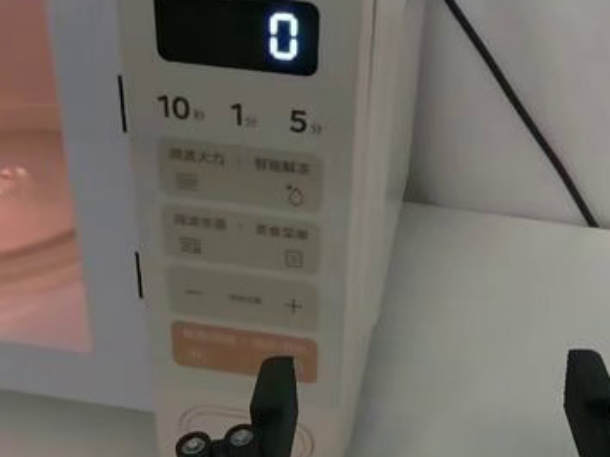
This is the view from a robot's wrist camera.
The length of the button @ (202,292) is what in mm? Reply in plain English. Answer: From one end to the other, the button @ (202,292) is roughly 59 mm.
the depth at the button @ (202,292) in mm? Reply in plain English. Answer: Judging by eye, the button @ (202,292) is 263 mm from the camera.
